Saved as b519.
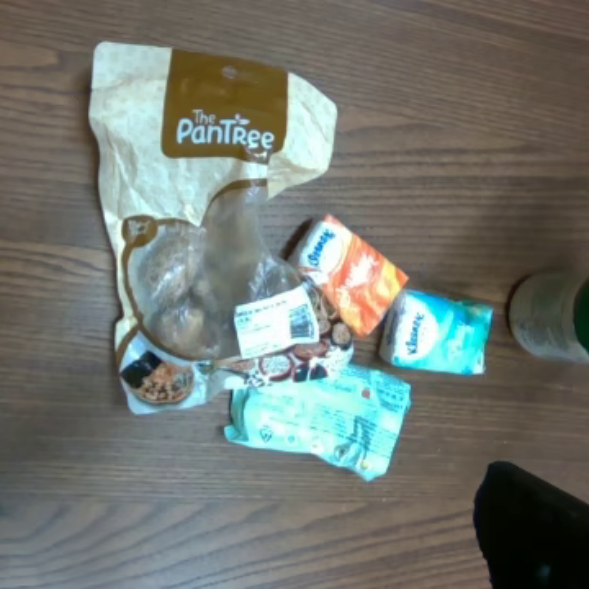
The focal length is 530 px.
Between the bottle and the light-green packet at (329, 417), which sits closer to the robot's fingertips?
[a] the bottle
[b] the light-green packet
[b]

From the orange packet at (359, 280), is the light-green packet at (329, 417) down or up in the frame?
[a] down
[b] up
[a]

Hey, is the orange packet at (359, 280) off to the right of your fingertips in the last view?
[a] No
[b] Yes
[b]

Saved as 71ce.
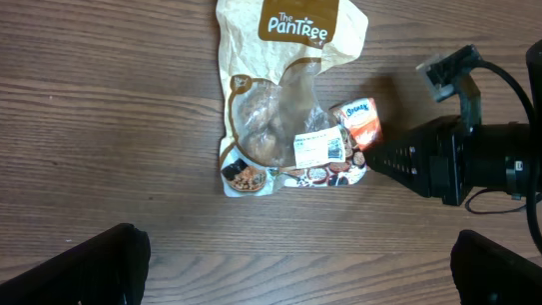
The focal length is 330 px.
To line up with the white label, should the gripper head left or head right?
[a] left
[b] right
[b]

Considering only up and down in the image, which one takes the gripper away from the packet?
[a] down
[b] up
[a]

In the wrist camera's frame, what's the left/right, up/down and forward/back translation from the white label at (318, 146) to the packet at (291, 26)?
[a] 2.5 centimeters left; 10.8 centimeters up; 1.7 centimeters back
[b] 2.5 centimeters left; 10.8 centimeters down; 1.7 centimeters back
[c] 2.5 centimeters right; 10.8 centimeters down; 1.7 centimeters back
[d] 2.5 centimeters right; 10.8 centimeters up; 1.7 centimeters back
[a]

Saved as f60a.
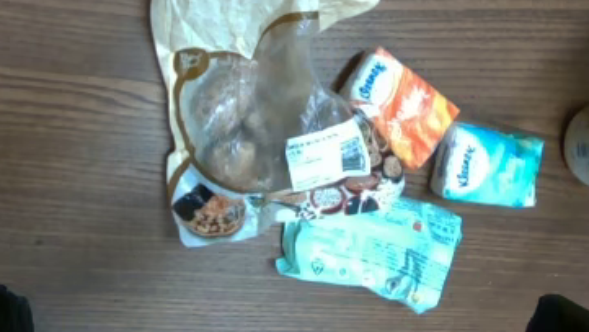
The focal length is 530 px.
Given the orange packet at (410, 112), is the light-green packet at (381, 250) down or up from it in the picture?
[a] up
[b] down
[b]

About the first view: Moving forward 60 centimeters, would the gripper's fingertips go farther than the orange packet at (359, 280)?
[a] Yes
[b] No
[a]

